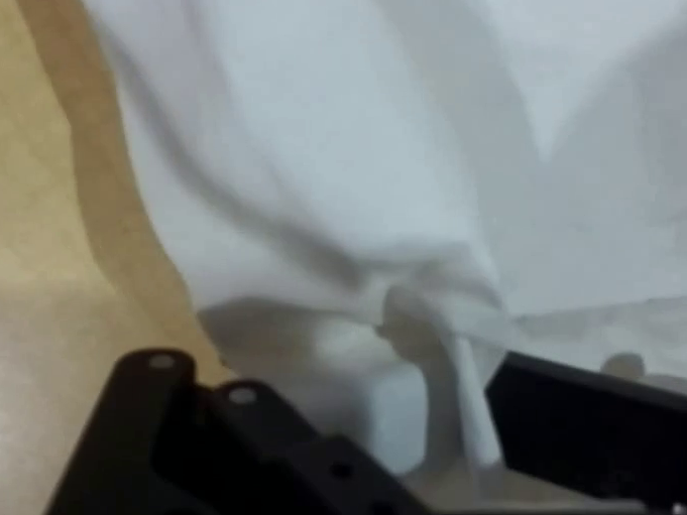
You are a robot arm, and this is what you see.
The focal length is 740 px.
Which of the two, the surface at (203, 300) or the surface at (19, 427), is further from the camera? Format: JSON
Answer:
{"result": "surface at (19, 427)"}
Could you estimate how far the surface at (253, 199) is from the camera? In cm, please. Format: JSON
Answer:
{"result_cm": 14.5}
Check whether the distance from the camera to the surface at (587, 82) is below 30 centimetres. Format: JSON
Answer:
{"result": true}
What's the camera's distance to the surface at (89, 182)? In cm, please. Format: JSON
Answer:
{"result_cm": 16.7}
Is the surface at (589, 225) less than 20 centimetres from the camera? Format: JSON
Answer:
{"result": true}
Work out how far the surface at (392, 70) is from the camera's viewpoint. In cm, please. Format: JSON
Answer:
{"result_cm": 14.8}
